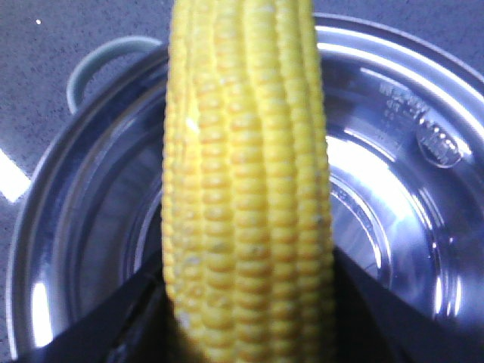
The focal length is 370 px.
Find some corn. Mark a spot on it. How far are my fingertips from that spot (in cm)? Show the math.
Where the fingertips would meet: pixel (249, 274), depth ≈ 11.7 cm
Corn: pixel (247, 257), depth ≈ 7.8 cm
Forward = object depth − fingertip depth = 7.8 − 11.7 = -3.9 cm
Right of the fingertips ≈ -0.1 cm
Down from the fingertips ≈ -1.4 cm
Distance = √(forward² + right² + down²) = √((-3.9)² + (-0.1)² + (-1.4)²) = 4.1 cm
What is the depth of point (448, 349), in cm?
6.3
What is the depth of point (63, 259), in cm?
16.9
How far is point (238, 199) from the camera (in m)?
0.079
